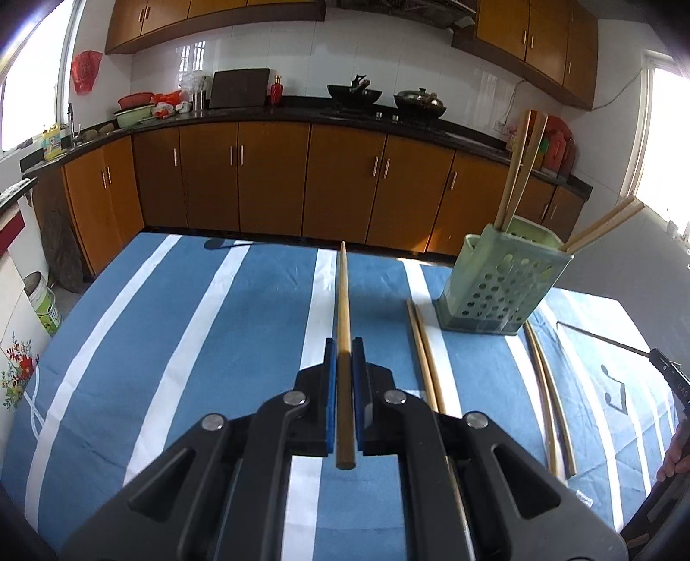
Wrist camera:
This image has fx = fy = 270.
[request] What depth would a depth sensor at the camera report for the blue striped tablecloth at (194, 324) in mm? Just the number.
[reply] 257
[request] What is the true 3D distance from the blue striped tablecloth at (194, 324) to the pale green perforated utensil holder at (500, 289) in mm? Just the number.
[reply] 346
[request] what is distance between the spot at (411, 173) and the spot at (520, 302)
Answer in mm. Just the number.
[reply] 1176
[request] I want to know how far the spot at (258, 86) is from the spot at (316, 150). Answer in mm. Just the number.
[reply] 796
